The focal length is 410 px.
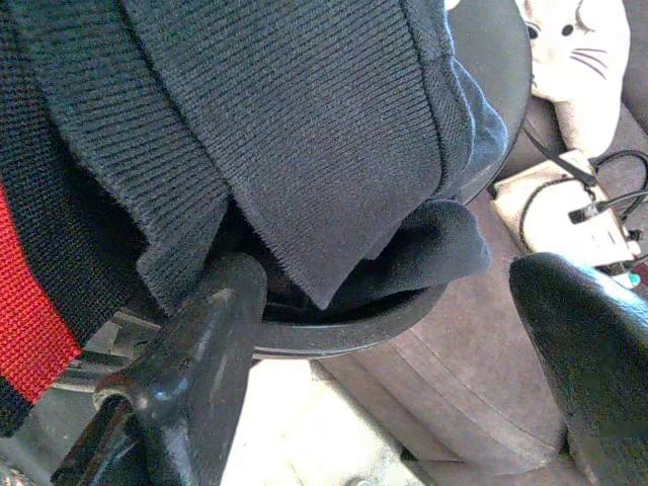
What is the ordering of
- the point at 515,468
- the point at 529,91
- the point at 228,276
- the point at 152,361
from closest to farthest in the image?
the point at 152,361, the point at 228,276, the point at 529,91, the point at 515,468

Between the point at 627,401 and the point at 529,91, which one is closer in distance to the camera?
the point at 627,401

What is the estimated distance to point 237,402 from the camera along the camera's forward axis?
0.269ft

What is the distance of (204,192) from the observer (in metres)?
0.080

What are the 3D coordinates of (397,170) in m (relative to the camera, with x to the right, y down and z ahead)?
(0.020, -0.019, 0.111)

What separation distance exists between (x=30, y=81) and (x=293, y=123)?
4.8 cm

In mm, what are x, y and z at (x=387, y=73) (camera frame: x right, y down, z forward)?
(14, -39, 95)

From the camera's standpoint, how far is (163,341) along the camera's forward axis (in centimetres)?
6.4

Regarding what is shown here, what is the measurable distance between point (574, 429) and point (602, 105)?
90.9 centimetres

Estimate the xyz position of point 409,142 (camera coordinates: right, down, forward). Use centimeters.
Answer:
(2.2, -2.5, 10.7)

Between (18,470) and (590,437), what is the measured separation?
15.16 inches

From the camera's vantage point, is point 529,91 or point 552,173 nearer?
point 529,91

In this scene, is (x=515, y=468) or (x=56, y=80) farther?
(x=515, y=468)

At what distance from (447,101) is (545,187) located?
2.632 feet

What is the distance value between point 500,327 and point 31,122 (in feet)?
2.513

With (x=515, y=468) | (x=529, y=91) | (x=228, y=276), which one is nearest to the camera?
(x=228, y=276)

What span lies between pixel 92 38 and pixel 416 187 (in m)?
0.086

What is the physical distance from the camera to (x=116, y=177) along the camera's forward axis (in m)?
0.071

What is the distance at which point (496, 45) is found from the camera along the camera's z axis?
377mm

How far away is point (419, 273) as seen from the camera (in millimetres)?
164

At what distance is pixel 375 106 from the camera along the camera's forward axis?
9.8 cm

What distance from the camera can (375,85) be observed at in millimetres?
95

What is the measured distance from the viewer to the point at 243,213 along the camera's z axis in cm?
8.8
